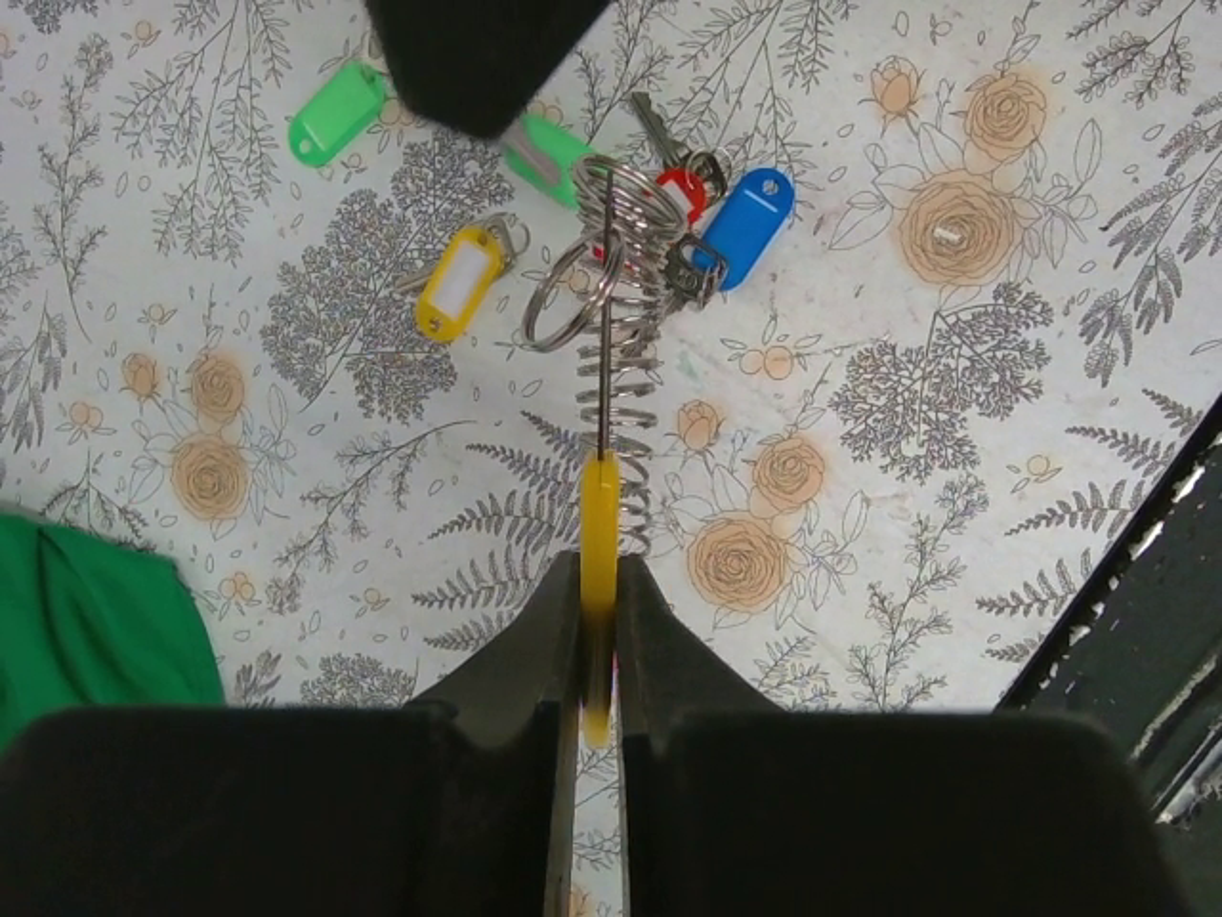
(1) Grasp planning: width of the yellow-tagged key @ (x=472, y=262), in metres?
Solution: 0.021 m
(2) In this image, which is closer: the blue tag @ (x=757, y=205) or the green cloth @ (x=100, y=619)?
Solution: Going with the blue tag.
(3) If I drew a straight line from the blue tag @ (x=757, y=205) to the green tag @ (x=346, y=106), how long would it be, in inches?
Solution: It's about 6.6 in.
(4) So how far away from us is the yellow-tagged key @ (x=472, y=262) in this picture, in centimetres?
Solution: 29.2 cm, roughly.
